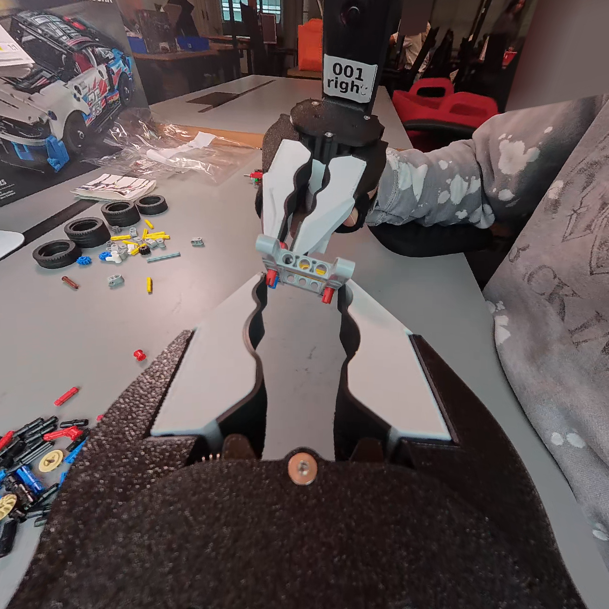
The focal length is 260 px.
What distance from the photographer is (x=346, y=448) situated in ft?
0.614

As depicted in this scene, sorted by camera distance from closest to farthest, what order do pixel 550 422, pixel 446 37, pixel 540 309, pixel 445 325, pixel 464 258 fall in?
1. pixel 550 422
2. pixel 540 309
3. pixel 445 325
4. pixel 464 258
5. pixel 446 37

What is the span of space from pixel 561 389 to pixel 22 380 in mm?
421

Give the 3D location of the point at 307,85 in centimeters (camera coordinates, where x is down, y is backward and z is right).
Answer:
(-106.9, -124.5, 1.3)

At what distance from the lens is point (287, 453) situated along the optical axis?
7.24 inches

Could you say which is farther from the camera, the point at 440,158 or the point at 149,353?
the point at 440,158

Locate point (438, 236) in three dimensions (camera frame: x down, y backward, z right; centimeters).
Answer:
(-9.6, -36.1, 19.0)

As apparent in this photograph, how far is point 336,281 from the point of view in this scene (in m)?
0.114

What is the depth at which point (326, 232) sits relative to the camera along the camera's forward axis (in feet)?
0.525

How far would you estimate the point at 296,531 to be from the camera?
1.71 inches

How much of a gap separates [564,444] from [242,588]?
241 millimetres

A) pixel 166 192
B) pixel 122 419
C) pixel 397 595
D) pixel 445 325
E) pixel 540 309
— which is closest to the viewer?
pixel 397 595

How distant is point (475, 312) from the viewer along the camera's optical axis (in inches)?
11.39

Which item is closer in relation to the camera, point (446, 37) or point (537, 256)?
point (537, 256)

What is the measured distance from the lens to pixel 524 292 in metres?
0.240

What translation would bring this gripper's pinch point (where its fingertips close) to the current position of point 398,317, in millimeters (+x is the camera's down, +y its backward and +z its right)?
(29, -126, 102)

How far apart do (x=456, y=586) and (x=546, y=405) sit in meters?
0.222

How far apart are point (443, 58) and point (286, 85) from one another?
2.815 m

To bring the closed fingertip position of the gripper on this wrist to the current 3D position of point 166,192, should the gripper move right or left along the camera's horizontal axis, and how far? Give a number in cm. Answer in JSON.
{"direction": "left", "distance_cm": 24.8}

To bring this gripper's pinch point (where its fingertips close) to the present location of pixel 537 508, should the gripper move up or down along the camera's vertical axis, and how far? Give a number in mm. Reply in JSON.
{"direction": "down", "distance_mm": 54}

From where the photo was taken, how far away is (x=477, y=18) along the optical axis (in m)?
3.499

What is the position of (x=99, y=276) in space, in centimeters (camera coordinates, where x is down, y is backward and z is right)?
(-3.3, -29.9, -24.0)

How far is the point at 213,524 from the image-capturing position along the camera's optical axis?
0.044 metres

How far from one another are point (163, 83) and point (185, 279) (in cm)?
334.4

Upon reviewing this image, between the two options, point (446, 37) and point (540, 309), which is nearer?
point (540, 309)

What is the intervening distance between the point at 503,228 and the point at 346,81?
1.070 feet

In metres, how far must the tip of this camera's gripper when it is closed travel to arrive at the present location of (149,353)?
0.174
